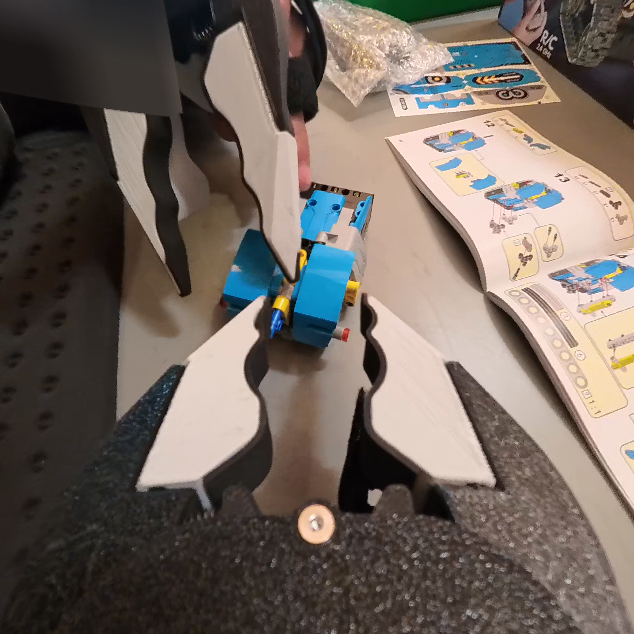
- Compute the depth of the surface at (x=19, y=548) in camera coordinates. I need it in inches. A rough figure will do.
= 5
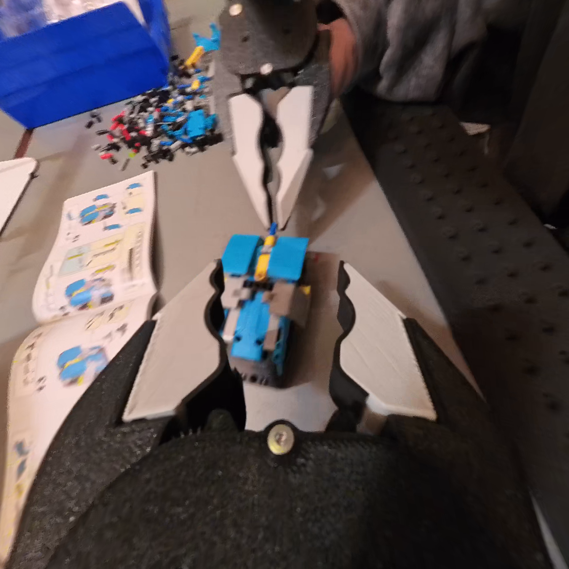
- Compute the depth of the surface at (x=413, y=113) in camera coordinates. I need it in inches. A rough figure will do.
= 10
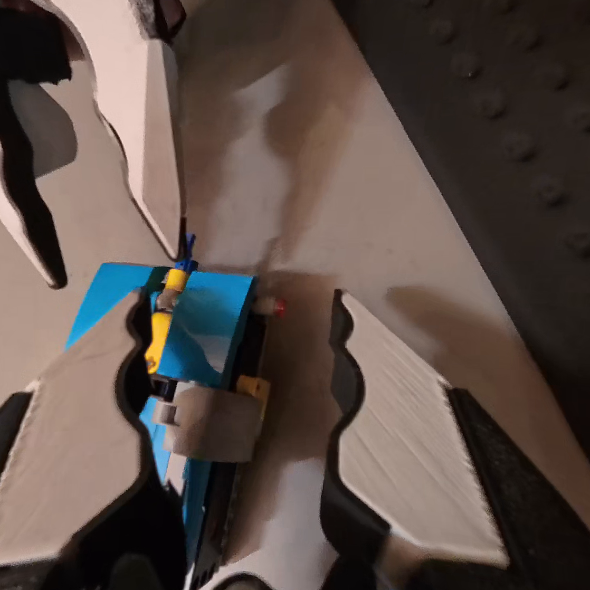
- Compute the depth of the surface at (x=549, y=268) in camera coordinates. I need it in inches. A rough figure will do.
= 7
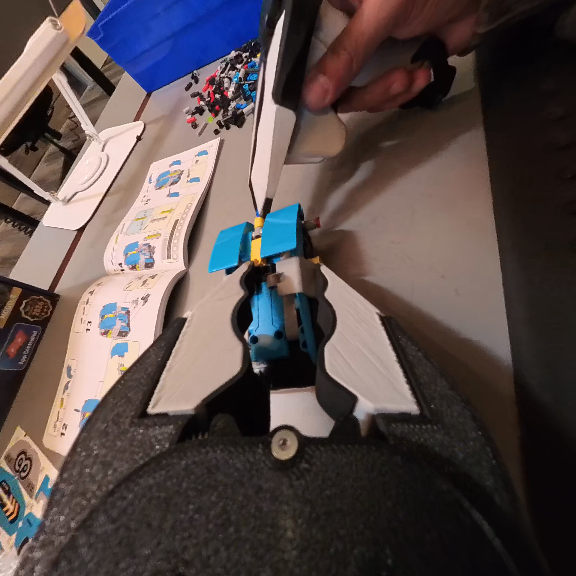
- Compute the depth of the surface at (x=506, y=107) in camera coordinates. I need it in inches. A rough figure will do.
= 6
